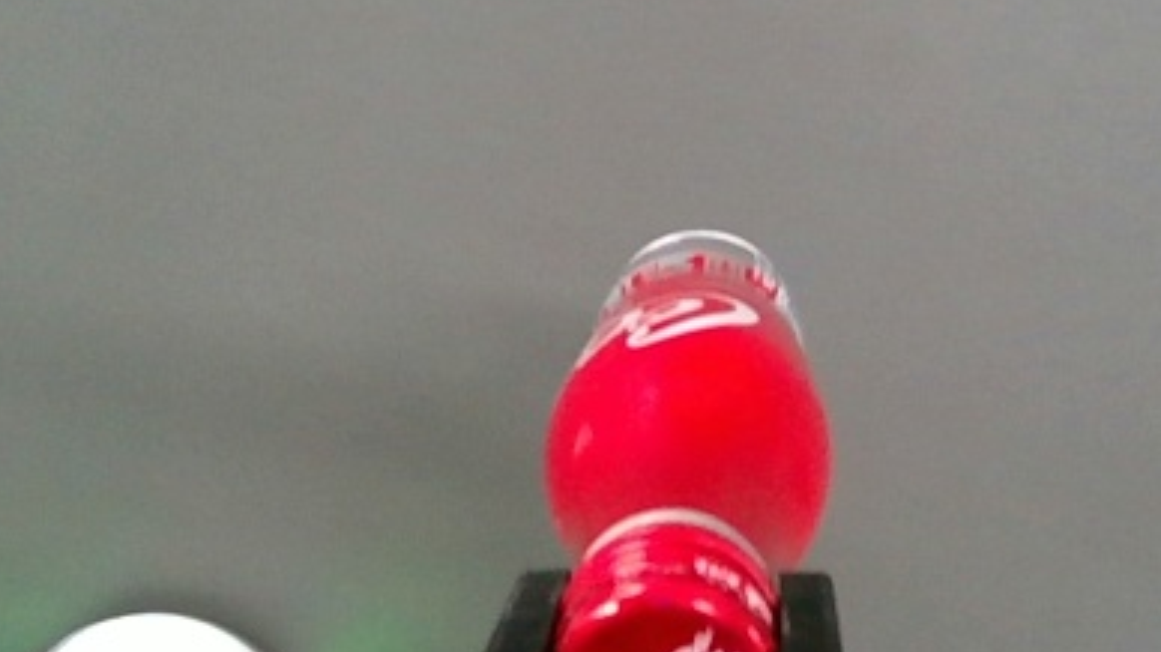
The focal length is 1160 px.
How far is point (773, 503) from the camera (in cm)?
18.3
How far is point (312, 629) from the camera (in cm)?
60.5
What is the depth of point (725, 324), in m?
0.201
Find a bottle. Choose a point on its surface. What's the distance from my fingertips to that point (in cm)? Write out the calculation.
Where the fingertips would meet: pixel (659, 637), depth ≈ 15.5 cm
Bottle: pixel (689, 447), depth ≈ 17.8 cm
Ahead = object depth − fingertip depth = 17.8 − 15.5 = 2.3 cm
Right of the fingertips ≈ 0.3 cm
Down from the fingertips ≈ -2.1 cm
Distance = √(ahead² + right² + down²) = √(2.3² + 0.3² + (-2.1)²) = 3.1 cm
